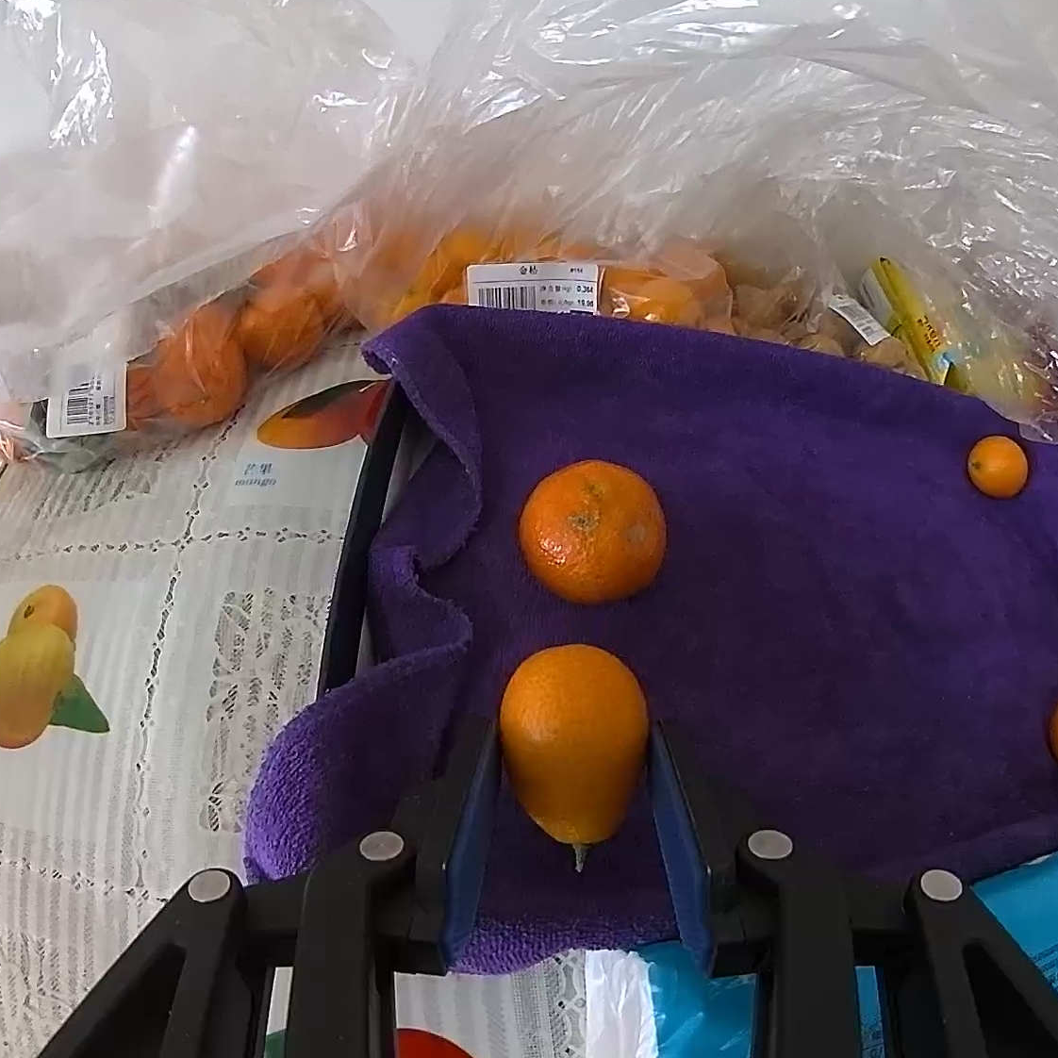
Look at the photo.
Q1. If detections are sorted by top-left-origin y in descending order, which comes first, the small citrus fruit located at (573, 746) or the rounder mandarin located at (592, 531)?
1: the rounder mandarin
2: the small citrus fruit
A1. 2: the small citrus fruit

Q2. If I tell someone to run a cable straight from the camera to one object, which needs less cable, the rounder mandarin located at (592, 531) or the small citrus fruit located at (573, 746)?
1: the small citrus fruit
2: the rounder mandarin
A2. 1: the small citrus fruit

